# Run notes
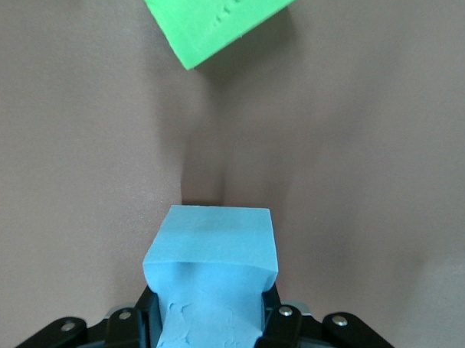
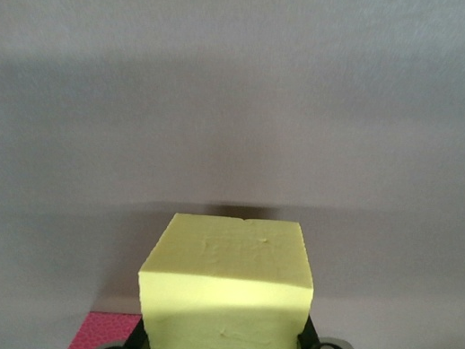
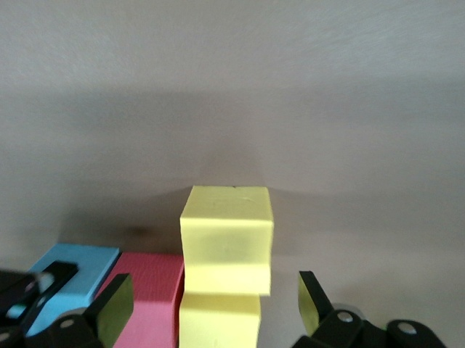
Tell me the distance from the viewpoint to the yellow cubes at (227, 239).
184 millimeters

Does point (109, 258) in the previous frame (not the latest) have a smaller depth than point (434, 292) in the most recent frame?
Yep

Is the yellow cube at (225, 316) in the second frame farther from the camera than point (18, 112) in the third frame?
Nope

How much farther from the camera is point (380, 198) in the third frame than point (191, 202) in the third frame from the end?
41 millimeters

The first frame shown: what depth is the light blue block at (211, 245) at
134 millimeters

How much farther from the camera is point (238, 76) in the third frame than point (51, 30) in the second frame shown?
35 millimeters

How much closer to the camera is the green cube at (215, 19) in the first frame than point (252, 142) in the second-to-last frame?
77 millimeters

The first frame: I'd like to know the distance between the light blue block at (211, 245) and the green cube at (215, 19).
93 millimeters

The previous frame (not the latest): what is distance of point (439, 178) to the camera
185 millimeters

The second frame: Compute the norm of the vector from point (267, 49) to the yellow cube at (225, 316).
122 millimeters

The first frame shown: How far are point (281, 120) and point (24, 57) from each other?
146 millimeters

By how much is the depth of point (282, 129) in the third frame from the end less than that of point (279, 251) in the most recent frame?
75 millimeters

